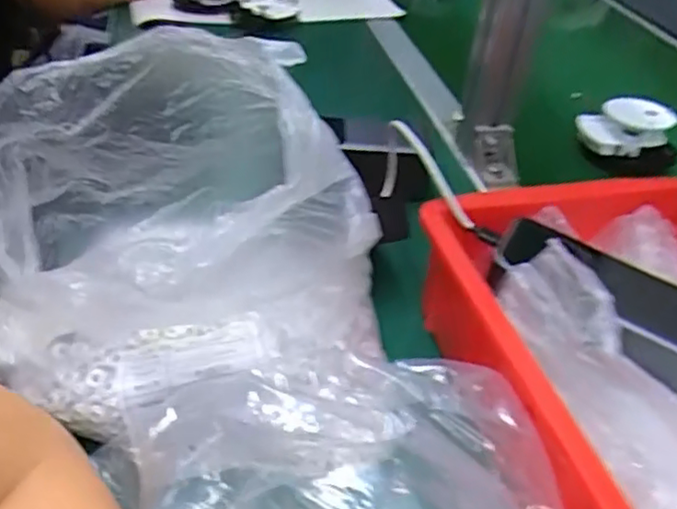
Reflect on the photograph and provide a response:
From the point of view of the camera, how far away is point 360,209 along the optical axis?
0.361 metres

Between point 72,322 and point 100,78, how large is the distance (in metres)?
0.126

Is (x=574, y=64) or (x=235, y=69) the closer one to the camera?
(x=235, y=69)

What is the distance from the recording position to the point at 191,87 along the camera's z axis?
349mm

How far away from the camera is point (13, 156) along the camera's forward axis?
0.347 metres

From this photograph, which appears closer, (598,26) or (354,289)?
(354,289)

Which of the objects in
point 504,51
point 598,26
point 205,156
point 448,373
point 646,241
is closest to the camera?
point 448,373

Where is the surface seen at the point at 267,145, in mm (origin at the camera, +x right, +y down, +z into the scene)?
(-44, -67, 399)

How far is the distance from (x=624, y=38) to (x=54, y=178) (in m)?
0.587

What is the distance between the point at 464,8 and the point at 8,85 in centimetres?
72.2

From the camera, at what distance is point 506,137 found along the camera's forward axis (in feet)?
1.923

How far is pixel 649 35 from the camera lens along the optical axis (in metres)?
0.697

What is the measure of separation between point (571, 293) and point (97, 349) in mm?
247

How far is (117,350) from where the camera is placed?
1.159ft

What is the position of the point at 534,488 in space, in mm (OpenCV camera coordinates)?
(86, 102, 288)

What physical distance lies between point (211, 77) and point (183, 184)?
3.38 inches

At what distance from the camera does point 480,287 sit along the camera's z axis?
380 mm

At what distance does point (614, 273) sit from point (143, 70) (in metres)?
0.277

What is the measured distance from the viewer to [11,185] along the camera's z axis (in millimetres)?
366

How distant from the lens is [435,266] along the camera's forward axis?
0.440 meters

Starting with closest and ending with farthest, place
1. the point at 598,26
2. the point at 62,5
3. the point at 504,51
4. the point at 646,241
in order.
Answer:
the point at 646,241, the point at 504,51, the point at 598,26, the point at 62,5

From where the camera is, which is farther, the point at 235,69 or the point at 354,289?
the point at 354,289

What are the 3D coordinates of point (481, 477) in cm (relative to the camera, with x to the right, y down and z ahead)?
(6.3, 9.8, 29.1)
